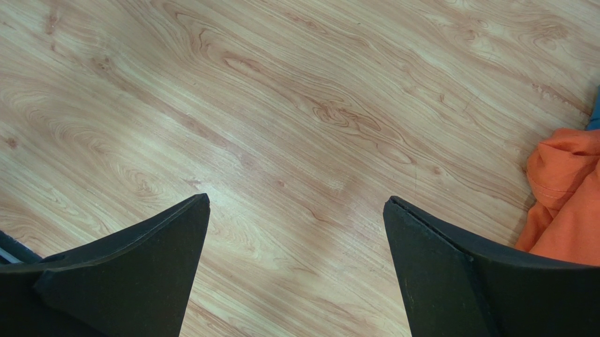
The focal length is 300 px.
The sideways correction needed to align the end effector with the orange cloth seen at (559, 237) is 27.5 cm right.
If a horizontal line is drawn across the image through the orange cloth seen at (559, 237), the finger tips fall above it.
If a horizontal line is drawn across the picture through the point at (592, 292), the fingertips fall above it.
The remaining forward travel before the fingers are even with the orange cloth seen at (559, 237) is 6.1 cm.
